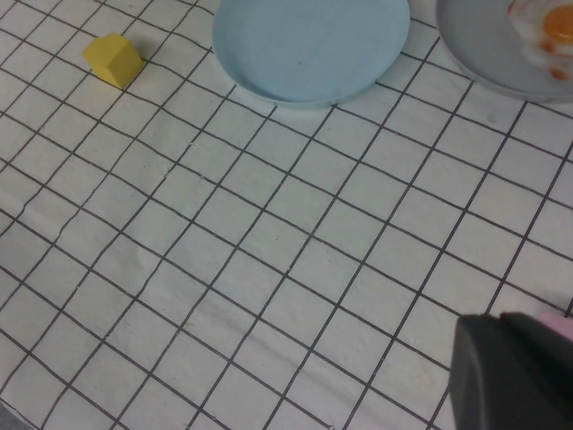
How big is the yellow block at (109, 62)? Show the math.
True size ≈ 4.7 cm
Edge pixels: (96, 76), (130, 42)
Size in the image = √((130 - 96)² + (76 - 42)²) = 48 px
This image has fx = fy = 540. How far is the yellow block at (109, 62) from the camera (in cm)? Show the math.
Depth = focal length × true size / size in the image = 540 × 4.7 / 48 = 52.9 cm
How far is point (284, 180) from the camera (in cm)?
47.5
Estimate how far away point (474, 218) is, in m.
0.435
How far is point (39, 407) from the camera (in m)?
0.422
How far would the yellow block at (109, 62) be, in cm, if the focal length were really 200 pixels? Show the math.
Depth = focal length × true size / size in the image = 200 × 4.7 / 48 = 19.6 cm
